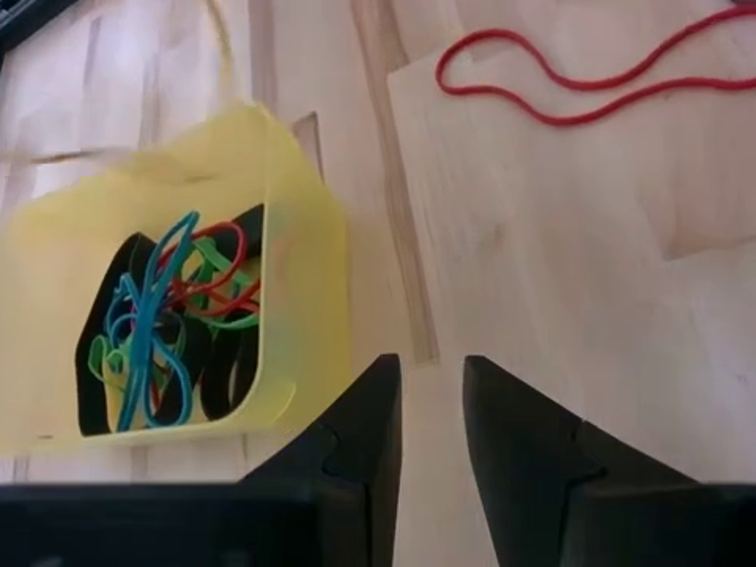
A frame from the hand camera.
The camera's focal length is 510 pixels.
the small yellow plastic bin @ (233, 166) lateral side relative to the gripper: Left.
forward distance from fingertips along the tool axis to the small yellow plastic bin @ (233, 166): 5.6 inches.
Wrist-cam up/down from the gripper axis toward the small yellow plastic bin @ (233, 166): Up.
